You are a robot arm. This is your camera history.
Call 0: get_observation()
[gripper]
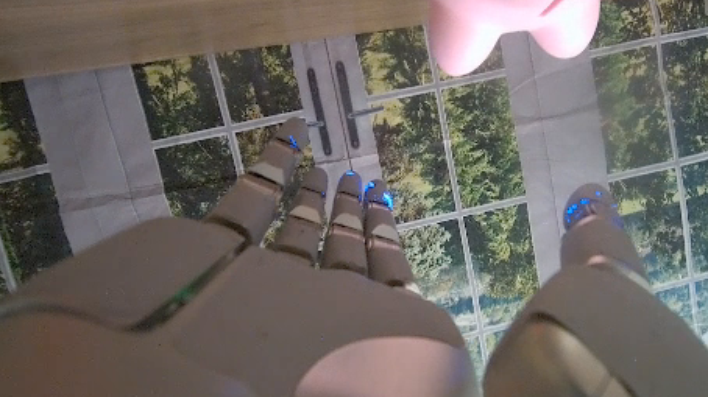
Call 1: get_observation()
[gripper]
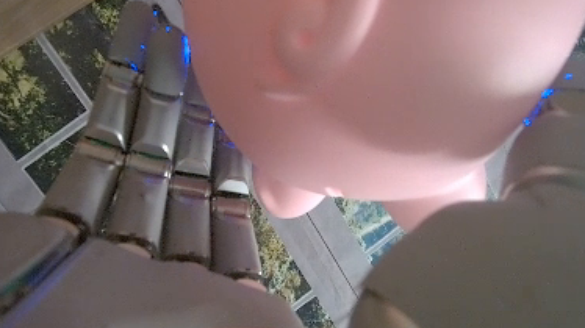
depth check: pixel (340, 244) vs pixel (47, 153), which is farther pixel (340, 244)
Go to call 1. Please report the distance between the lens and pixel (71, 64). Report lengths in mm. 419
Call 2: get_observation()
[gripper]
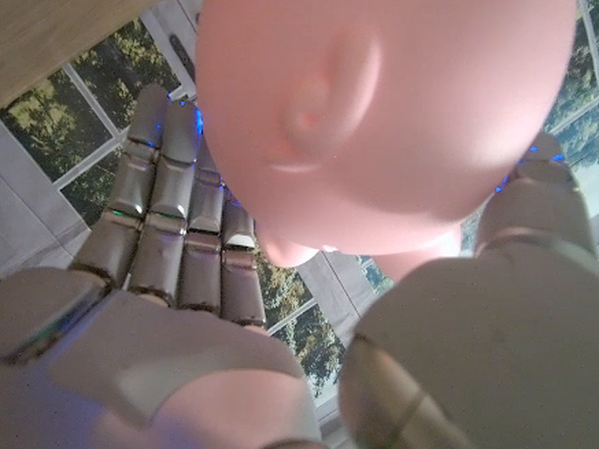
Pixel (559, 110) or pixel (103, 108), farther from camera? pixel (559, 110)
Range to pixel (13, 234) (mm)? 389
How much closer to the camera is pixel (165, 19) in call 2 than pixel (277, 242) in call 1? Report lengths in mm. 132
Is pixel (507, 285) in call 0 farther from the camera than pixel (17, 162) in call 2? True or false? true
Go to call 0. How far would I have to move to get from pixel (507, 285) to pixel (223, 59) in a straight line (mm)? 563
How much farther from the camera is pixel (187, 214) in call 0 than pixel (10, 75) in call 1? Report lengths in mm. 186
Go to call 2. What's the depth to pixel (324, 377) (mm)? 619
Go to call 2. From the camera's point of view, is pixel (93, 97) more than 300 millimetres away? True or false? true
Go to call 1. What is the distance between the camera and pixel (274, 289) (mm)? 547
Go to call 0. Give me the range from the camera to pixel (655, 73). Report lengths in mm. 519
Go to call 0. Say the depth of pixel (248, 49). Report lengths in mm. 537
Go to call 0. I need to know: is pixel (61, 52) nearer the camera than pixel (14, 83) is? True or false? true
